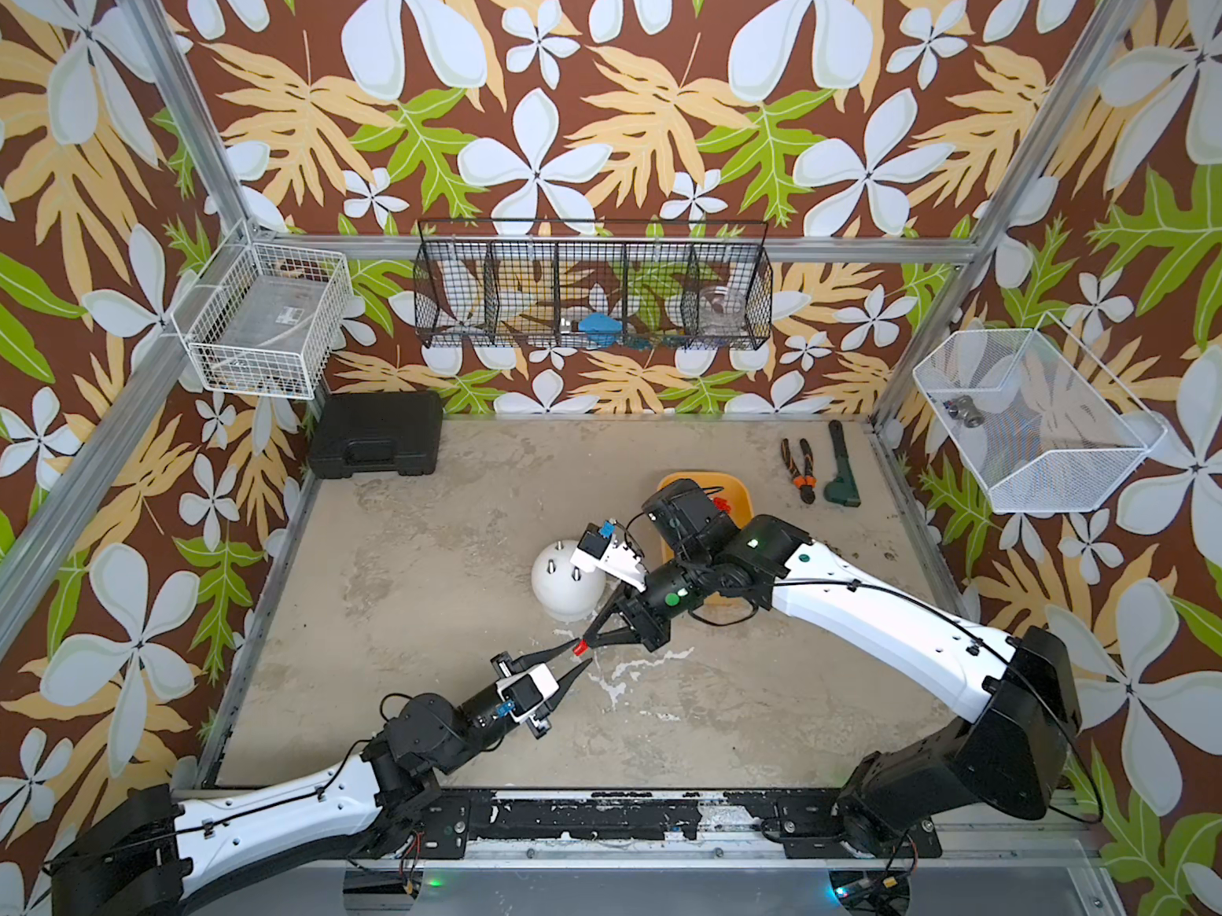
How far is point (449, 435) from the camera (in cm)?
120.5
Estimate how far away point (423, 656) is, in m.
0.905
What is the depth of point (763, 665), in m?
0.903
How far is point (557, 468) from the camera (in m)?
1.160
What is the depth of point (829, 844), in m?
0.742
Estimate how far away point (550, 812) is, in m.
0.773
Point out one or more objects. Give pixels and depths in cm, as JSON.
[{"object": "orange handled pliers", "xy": [806, 483], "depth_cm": 110.7}, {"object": "black plastic tool case", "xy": [383, 432], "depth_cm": 120.6}, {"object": "white mesh basket", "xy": [992, 389], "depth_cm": 91.6}, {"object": "green pipe wrench", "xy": [843, 489], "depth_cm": 110.2}, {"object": "black base rail", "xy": [801, 824], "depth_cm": 75.6}]
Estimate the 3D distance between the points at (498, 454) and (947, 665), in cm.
87.6
